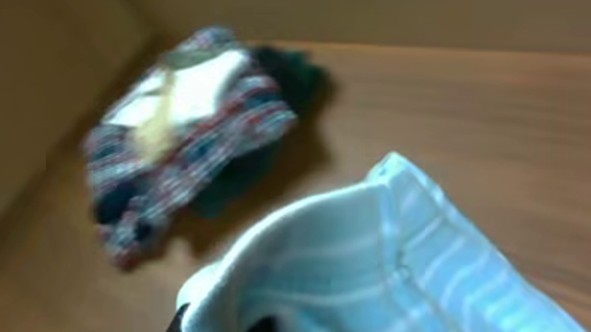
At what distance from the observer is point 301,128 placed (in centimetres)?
58.6

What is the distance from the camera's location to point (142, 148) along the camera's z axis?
53.6 centimetres

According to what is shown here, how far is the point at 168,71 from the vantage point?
1.870 feet

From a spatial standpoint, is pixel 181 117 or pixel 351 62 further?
pixel 351 62

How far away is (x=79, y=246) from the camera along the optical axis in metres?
0.624

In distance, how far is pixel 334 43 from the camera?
0.657m

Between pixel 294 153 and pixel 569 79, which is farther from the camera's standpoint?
pixel 294 153

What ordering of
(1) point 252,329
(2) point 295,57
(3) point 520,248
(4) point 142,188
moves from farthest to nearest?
(2) point 295,57 → (4) point 142,188 → (3) point 520,248 → (1) point 252,329

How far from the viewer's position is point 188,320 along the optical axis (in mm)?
79

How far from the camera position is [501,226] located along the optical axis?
1.377 ft

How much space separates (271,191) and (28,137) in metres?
0.490

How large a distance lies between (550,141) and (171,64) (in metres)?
0.406

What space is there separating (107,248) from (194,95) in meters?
0.210

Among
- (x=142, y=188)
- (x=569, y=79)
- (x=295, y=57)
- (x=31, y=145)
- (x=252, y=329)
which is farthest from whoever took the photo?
(x=31, y=145)

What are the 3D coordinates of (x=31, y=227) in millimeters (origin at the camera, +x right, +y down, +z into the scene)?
(-407, 96, 697)

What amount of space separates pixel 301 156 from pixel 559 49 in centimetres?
27.4

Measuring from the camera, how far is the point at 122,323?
0.515m

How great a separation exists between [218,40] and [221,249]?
0.844ft

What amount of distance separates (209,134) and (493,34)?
0.312 meters

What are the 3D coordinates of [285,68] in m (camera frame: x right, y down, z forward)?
(-0.013, -0.114, 0.562)

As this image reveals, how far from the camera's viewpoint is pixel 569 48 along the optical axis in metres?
0.488

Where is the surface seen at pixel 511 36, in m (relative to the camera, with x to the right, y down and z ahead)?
(0.214, -0.130, 0.508)

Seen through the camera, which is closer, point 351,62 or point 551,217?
point 551,217
